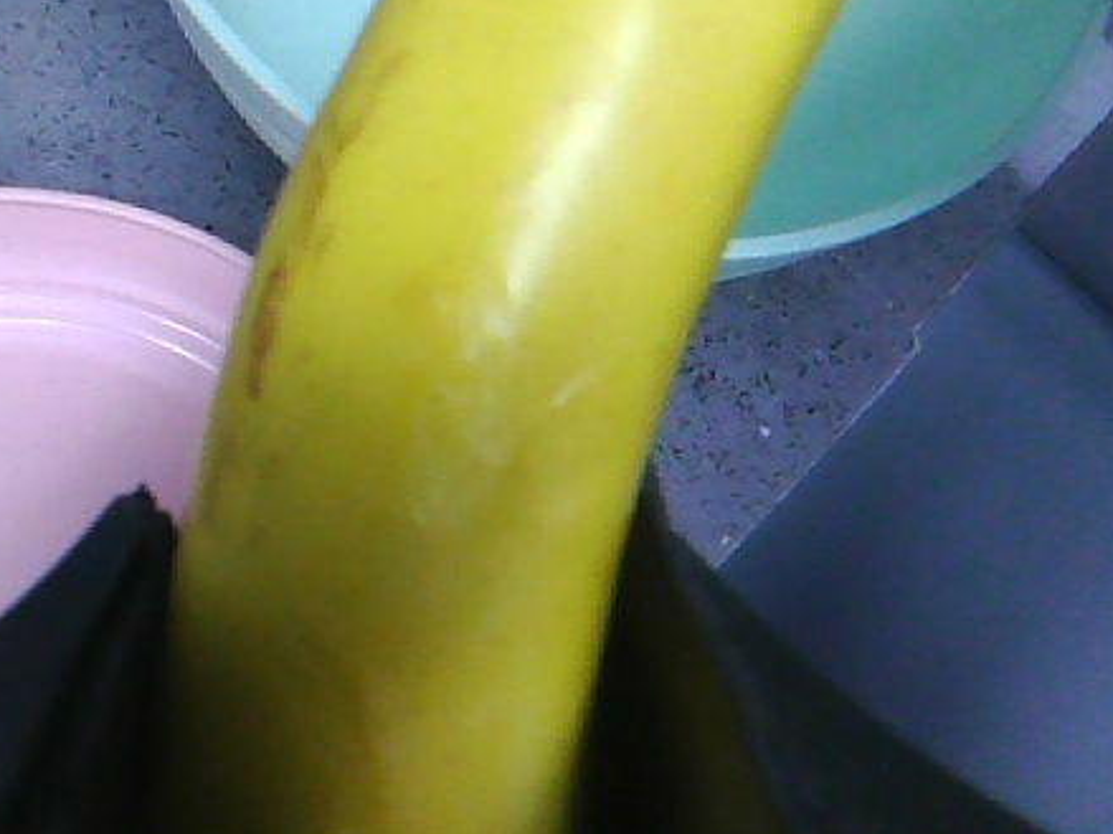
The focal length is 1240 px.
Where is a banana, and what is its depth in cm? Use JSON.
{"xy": [515, 193], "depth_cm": 9.5}
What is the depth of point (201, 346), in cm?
27.3
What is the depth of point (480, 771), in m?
0.097
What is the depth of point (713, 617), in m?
0.098
